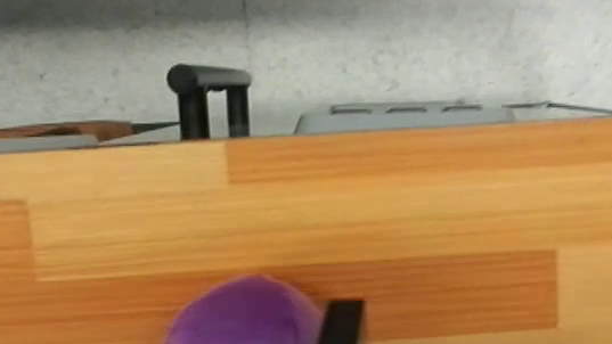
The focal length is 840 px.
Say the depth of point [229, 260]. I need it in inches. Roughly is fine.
Roughly 12 inches.
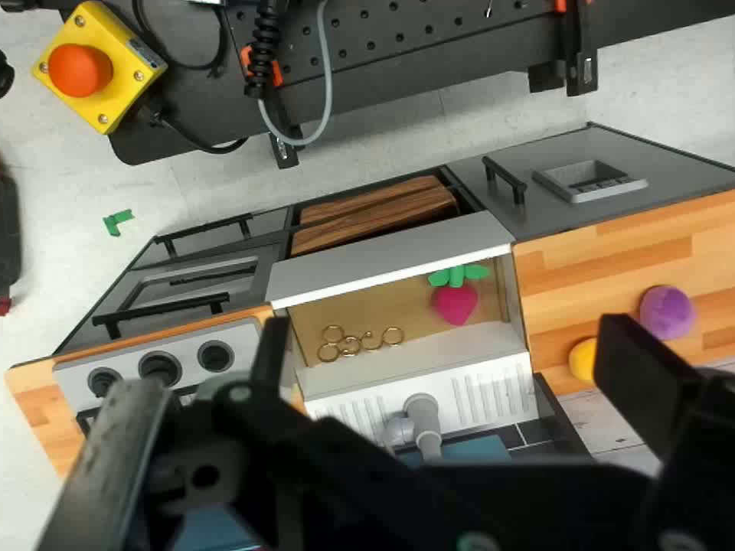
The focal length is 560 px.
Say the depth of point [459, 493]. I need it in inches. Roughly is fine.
Roughly 3 inches.
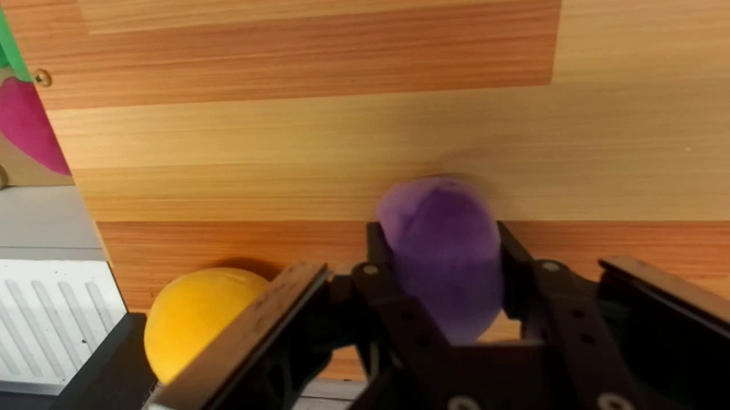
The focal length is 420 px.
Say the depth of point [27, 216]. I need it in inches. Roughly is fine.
Roughly 12 inches.
